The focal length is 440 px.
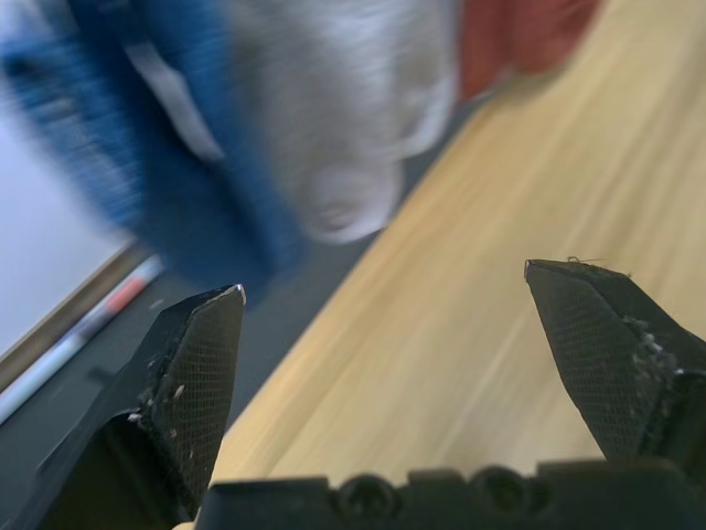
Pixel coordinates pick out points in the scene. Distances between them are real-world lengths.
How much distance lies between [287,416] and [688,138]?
29.3cm

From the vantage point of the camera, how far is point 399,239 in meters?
0.271

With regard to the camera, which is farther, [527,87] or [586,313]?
[527,87]

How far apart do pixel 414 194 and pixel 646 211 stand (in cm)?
13.6

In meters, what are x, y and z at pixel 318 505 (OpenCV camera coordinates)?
(-0.005, 0.030, 0.054)

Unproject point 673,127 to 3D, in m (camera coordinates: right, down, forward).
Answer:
(0.201, -0.086, 0.275)

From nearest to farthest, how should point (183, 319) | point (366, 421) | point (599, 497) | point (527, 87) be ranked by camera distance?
point (599, 497), point (183, 319), point (366, 421), point (527, 87)

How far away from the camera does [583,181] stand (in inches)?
10.54

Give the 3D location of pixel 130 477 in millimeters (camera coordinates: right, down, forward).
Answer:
(-32, 31, 62)

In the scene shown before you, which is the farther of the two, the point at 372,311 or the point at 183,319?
the point at 372,311

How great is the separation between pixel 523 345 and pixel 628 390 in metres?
0.164

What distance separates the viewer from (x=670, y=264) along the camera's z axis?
0.235m

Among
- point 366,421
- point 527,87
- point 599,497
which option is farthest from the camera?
point 527,87

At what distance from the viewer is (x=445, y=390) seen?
221mm

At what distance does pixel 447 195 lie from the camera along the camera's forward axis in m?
0.280

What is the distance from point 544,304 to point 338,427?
152mm

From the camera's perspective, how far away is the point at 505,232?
0.855 ft

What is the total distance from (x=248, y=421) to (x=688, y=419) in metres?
0.206

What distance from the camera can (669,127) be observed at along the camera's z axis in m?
0.275

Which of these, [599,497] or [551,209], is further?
[551,209]

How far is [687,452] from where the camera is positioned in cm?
6.2

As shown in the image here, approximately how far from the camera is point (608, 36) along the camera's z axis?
312 millimetres

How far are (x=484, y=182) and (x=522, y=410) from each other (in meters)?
0.141
